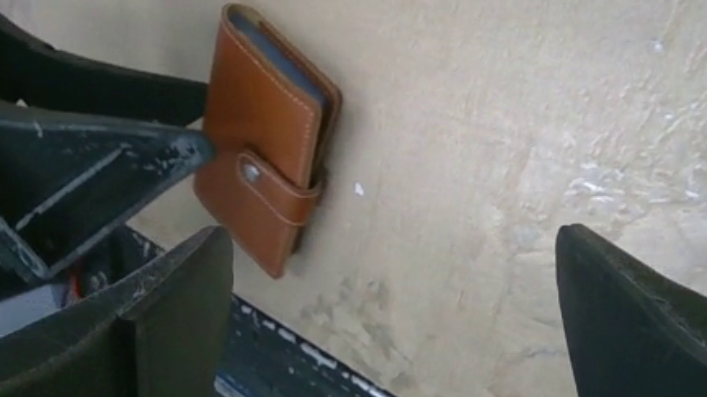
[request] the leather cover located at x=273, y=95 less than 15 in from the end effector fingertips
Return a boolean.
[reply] True
